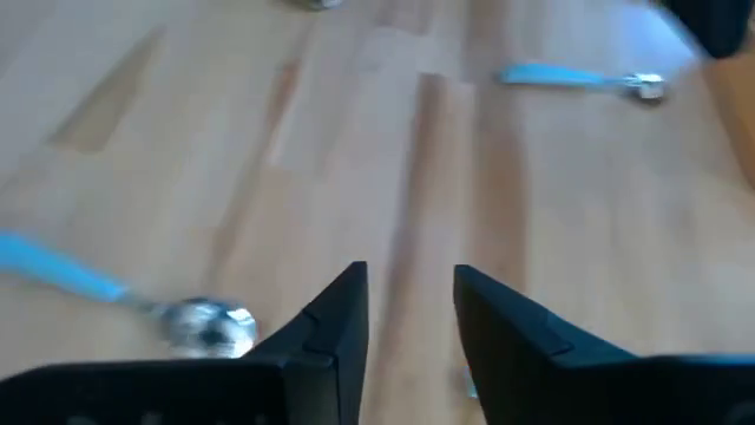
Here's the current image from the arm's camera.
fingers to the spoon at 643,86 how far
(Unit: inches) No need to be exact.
about 13in
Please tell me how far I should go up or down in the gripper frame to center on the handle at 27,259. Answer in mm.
down by 33mm
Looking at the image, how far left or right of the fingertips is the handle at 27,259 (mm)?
left by 191mm
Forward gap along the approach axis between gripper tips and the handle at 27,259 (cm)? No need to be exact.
about 7cm
